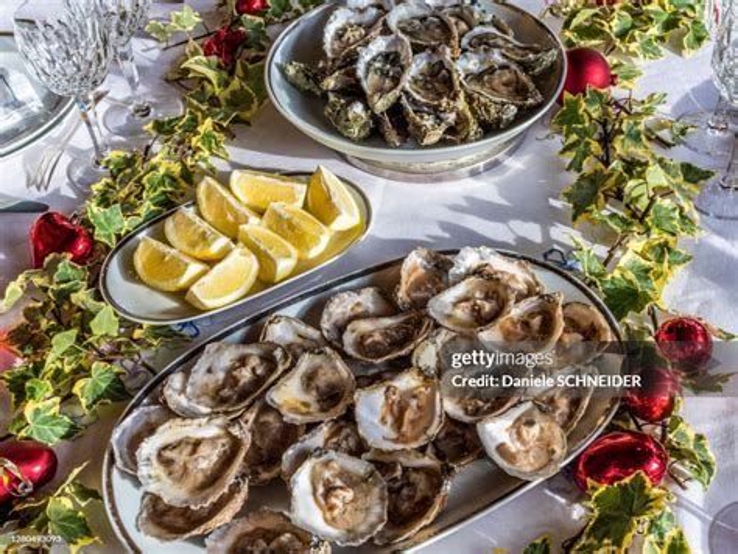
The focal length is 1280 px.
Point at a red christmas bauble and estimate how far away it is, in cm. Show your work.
Position in the image: (622, 459)
Edges: (575, 467), (665, 452)
Span in pixels = √((665 - 575)² + (467 - 452)²) = 91 px
Physical span ≈ 6.3 cm
Depth = focal length × physical span / span in pixels = 1280 × 6.3 / 91 = 88.6 cm
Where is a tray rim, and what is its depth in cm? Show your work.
Position in the image: (242, 301)
Edges: (101, 294), (372, 220)
Span in pixels = √((372 - 101)² + (294 - 220)²) = 281 px
Physical span ≈ 22.1 cm
Depth = focal length × physical span / span in pixels = 1280 × 22.1 / 281 = 100.7 cm
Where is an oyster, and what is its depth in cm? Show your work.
Position in the image: (224, 378)
Edges: (167, 402), (287, 354)
Span in pixels = √((287 - 167)² + (402 - 354)²) = 129 px
Physical span ≈ 9.3 cm
Depth = focal length × physical span / span in pixels = 1280 × 9.3 / 129 = 92.3 cm
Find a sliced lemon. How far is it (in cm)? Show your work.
Position in the image: (224, 280)
Edges: (193, 305), (256, 257)
Span in pixels = √((256 - 193)² + (305 - 257)²) = 79 px
Physical span ≈ 6.1 cm
Depth = focal length × physical span / span in pixels = 1280 × 6.1 / 79 = 98.8 cm
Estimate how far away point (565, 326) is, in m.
0.93
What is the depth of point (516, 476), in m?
0.86
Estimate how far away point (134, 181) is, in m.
1.11
